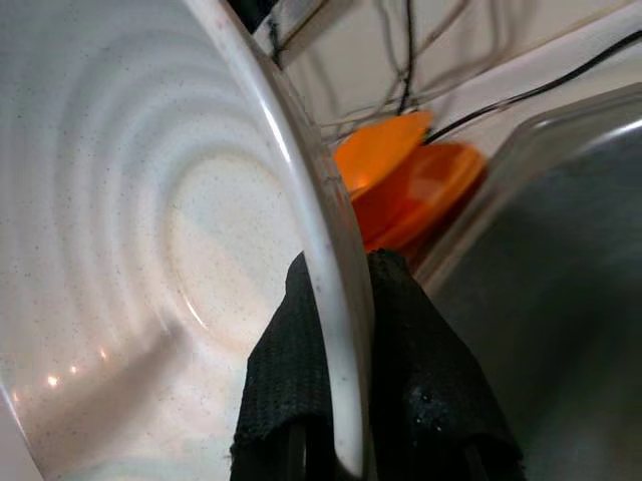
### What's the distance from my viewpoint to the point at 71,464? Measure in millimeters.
151

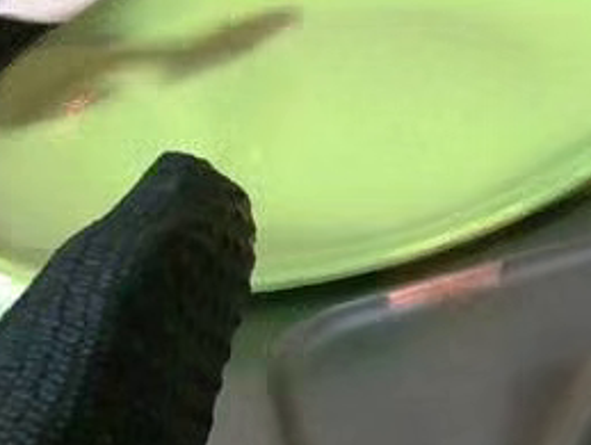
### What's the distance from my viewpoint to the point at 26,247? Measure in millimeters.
237

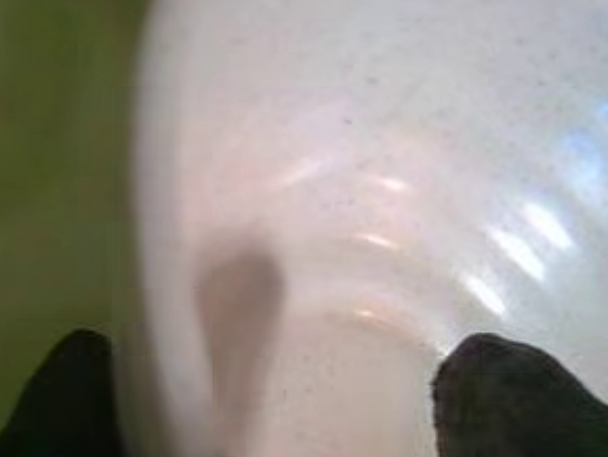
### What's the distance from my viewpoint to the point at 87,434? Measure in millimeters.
71

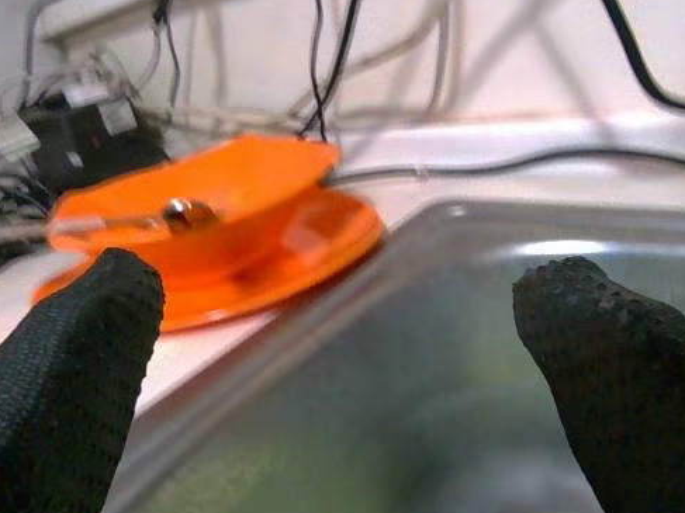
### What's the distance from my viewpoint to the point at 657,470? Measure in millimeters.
73

